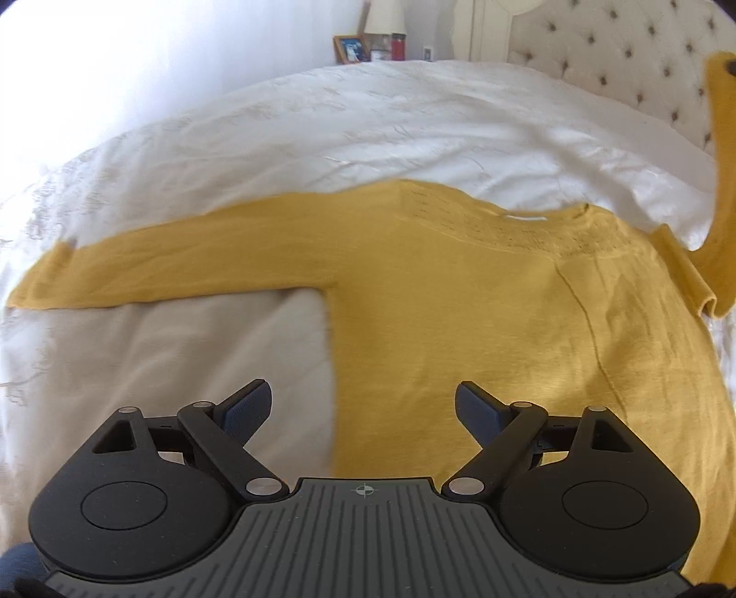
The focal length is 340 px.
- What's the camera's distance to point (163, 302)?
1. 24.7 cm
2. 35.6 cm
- 1
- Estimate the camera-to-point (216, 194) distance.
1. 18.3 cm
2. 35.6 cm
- 2
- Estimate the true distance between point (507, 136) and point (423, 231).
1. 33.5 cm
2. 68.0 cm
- 1
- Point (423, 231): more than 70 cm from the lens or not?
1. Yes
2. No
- 2
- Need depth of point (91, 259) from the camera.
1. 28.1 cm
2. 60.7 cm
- 1
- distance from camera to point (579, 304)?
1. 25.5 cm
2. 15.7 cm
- 1
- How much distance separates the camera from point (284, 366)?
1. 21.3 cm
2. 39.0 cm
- 1
